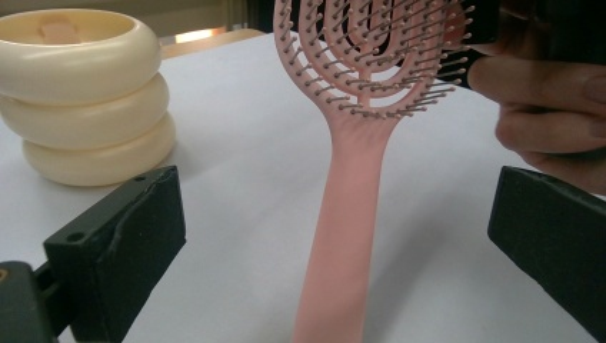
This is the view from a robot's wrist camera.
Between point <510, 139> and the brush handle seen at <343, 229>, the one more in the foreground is the brush handle seen at <343, 229>.
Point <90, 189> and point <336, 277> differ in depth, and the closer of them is point <336, 277>.
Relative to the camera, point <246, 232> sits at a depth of 208 mm.
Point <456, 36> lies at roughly 133 mm from the camera.
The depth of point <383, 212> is 234 mm.
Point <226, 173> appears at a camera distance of 252 mm.
